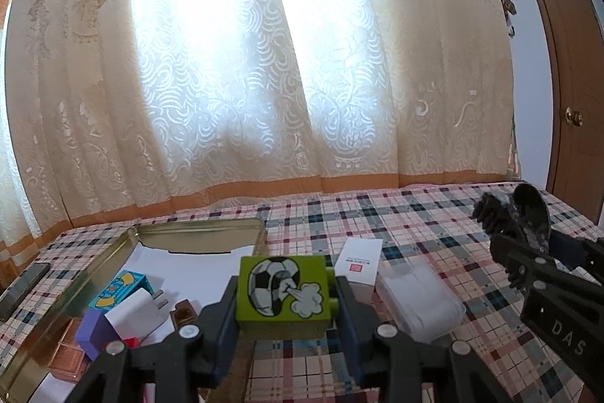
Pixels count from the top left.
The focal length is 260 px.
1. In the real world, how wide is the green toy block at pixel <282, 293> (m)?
0.038 m
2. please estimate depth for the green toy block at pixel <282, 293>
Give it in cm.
10.1 cm
